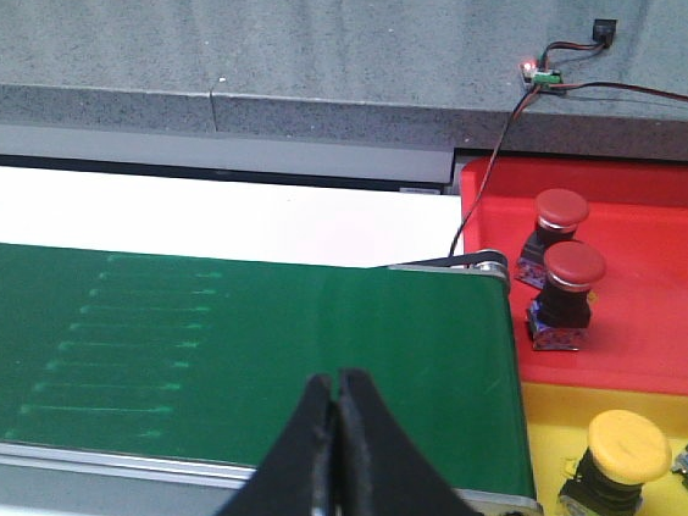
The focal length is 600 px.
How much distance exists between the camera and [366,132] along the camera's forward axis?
1.765 feet

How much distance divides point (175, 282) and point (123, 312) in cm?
3.7

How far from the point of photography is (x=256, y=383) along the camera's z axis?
1.097ft

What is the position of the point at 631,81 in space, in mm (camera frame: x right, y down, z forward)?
(257, -158, 548)

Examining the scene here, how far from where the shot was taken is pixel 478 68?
0.567m

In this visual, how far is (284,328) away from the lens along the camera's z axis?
14.32 inches

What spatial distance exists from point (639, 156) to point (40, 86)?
1.747 ft

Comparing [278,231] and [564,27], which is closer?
[278,231]

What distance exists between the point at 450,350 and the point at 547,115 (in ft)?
0.838

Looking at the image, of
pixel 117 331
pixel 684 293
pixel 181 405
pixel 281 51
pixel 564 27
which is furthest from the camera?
pixel 564 27

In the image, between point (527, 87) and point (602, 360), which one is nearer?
point (602, 360)

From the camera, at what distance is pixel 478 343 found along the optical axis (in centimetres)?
35.5

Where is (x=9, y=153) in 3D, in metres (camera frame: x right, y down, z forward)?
(-0.348, -0.109, 0.622)

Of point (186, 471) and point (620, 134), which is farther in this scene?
point (620, 134)

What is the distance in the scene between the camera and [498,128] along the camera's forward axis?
0.520 meters

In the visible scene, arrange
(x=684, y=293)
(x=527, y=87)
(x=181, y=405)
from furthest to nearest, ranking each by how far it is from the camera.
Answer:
(x=527, y=87)
(x=684, y=293)
(x=181, y=405)

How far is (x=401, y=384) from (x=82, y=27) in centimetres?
54.3

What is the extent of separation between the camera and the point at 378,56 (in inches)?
23.15

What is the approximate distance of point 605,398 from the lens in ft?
1.246

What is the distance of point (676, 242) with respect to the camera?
1.718ft

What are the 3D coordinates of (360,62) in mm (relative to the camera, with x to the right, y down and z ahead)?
(16, -188, 578)

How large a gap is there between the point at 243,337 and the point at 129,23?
45.4cm

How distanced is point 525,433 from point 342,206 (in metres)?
0.306
